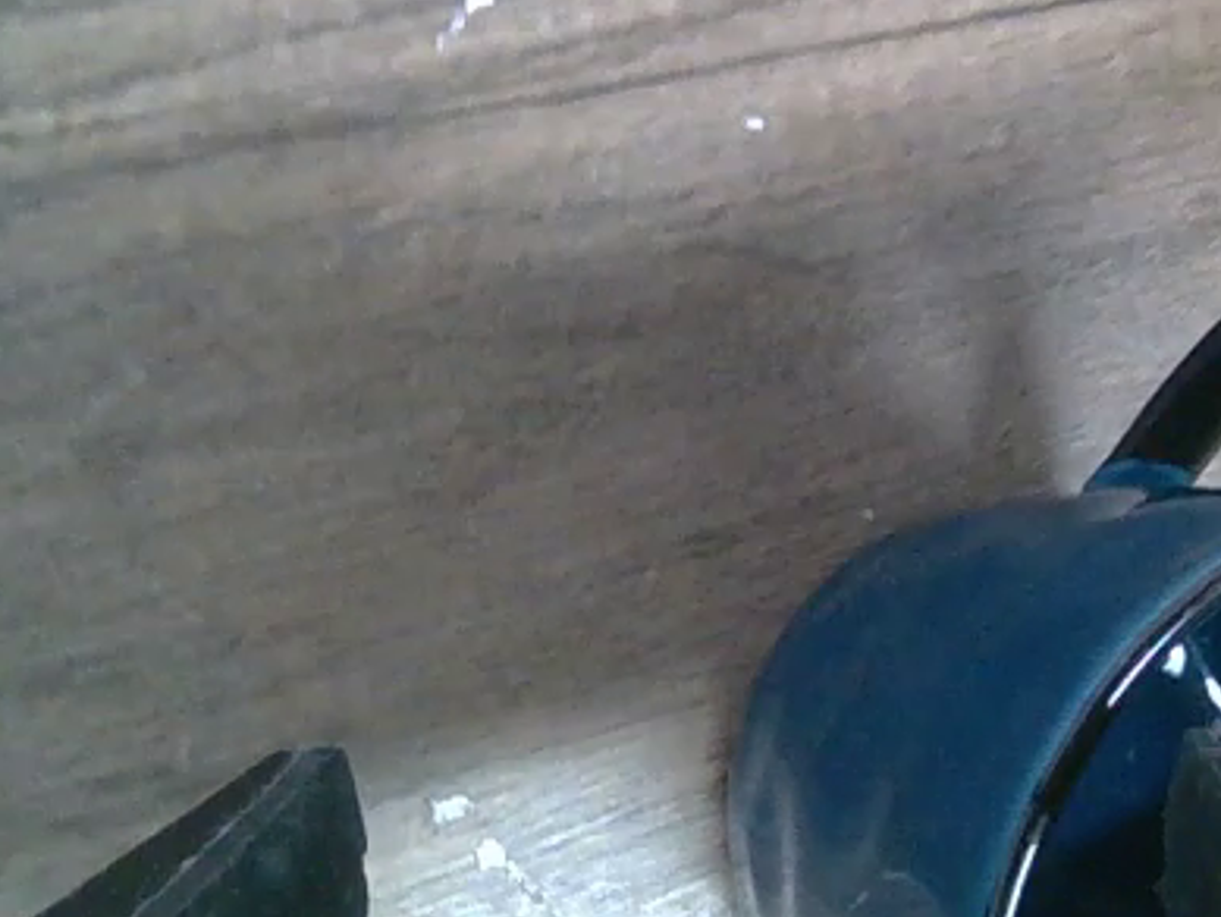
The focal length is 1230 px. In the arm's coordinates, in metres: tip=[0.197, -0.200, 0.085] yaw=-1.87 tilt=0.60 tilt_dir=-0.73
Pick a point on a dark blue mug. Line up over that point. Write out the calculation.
Dark blue mug: pixel (996, 705)
Going straight down, the gripper lands at: (612, 684)
Error right in the picture ~ 0.021 m
Error up in the picture ~ 0.006 m
Picture right, in the arm's axes = (cos(yaw), sin(yaw)) = (cos(-1.87), sin(-1.87)) = (-0.295, -0.956)
Picture up, in the arm's axes = (-sin(yaw), cos(yaw)) = (0.956, -0.295)
Move = error right * picture right + error up * picture up = 0.021 * (-0.295, -0.956) + 0.006 * (0.956, -0.295) = (0.000, -0.022) m
Target = tip + move = (0.197, -0.200) + (0.000, -0.022) = (0.197, -0.222) m
Length of the move = sqrt(0.000**2 + (-0.022)**2) = 0.022 m
Lined up before the move (within 0.02 m)? 0.022 >= 0.02, so no
